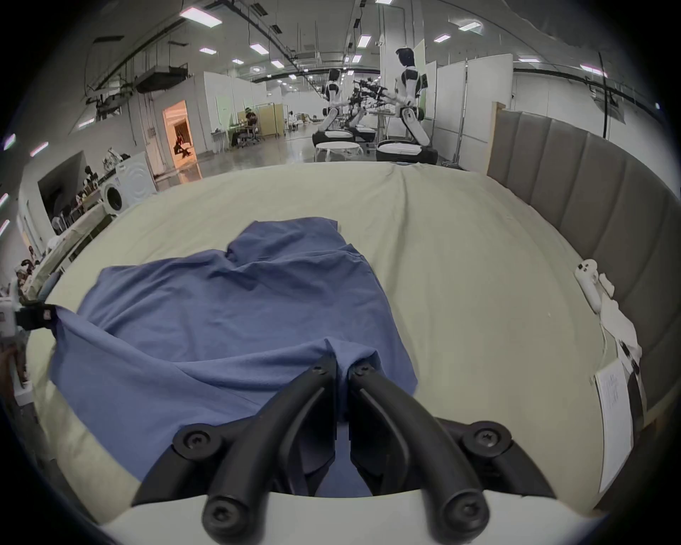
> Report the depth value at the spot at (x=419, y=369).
6.4in
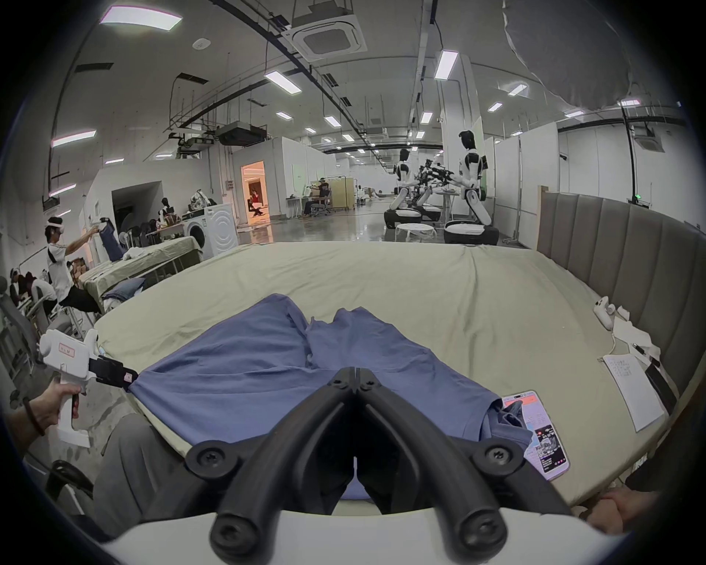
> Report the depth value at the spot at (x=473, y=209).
88.5in
